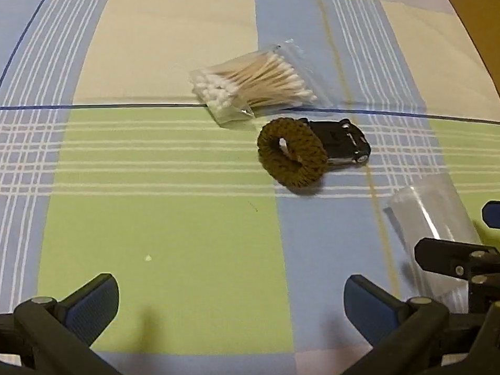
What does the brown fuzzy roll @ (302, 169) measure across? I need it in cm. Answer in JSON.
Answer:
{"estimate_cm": 4.8}
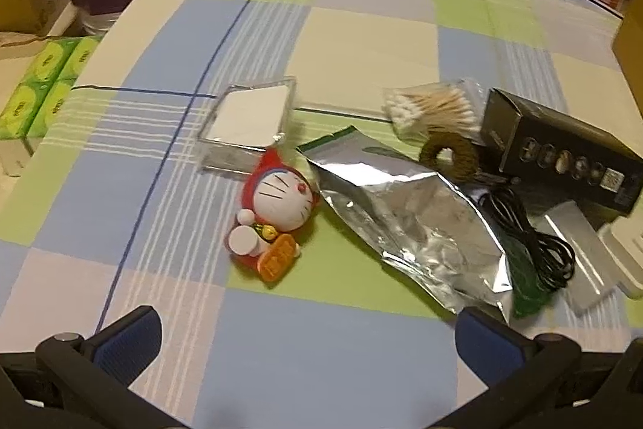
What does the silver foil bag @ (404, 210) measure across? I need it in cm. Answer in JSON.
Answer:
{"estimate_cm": 6.5}
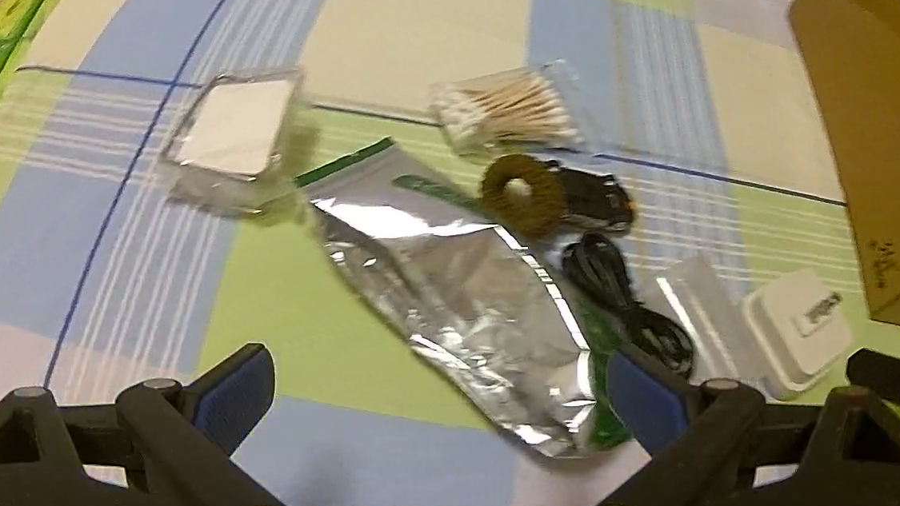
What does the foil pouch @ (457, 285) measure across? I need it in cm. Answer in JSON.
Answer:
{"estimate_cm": 6.8}
